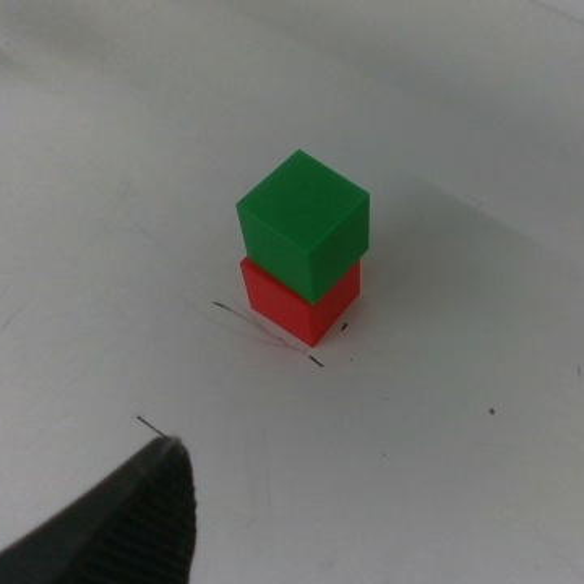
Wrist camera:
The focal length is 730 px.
tool tip to the red cube seen at (x=300, y=305) along axis = 28.5 centimeters
side shift to align with the green cube seen at (x=304, y=223) = left: 3.6 centimeters
the green cube seen at (x=304, y=223) offset from the jaw tips along pointing direction = 25.8 centimeters
lateral correction for the red cube seen at (x=300, y=305) = left
